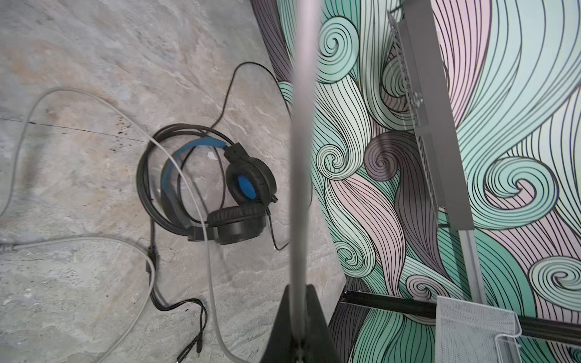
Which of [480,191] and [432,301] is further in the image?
[432,301]

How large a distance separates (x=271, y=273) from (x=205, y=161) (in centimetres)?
27.9

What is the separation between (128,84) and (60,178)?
6.12 inches

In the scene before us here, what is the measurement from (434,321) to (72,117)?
2.962 feet

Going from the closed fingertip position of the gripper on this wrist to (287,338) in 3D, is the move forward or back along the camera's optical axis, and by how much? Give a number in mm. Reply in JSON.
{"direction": "back", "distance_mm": 31}

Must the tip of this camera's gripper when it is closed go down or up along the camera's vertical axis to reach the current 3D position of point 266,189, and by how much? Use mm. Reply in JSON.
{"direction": "up", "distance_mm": 31}

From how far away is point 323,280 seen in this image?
0.645 metres

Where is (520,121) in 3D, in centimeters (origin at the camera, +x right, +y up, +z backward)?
(44.6, 10.9, -41.1)

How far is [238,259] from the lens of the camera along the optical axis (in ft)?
1.369

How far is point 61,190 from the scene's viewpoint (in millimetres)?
244

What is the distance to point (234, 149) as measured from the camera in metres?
0.396

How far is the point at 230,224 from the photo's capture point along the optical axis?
12.72 inches

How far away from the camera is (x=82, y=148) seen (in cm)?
26.4

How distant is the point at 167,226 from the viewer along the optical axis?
1.016 feet

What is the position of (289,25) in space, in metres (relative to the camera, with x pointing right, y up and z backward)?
(-0.028, 0.409, -0.582)

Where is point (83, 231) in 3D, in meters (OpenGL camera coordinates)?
(-0.266, -0.062, -0.252)

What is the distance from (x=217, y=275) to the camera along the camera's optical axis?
1.239 ft

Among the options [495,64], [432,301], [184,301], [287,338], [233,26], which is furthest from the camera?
[432,301]

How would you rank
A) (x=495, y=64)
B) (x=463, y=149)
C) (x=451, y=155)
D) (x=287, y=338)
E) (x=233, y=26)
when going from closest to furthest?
(x=287, y=338) < (x=451, y=155) < (x=495, y=64) < (x=463, y=149) < (x=233, y=26)

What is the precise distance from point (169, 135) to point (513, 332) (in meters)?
0.791

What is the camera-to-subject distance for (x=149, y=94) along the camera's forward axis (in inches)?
13.28

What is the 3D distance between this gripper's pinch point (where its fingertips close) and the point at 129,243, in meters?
0.297

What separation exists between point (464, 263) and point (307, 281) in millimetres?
423

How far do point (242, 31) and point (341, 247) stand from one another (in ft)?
2.297

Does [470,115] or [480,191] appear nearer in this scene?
[470,115]

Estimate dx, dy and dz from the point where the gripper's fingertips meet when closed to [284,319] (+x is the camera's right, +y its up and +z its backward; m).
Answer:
(-0.004, 0.005, 0.024)
